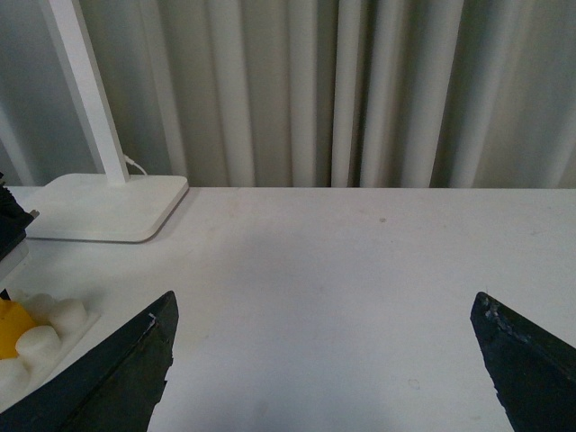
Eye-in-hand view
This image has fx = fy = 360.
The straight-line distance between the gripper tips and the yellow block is 0.272 m.
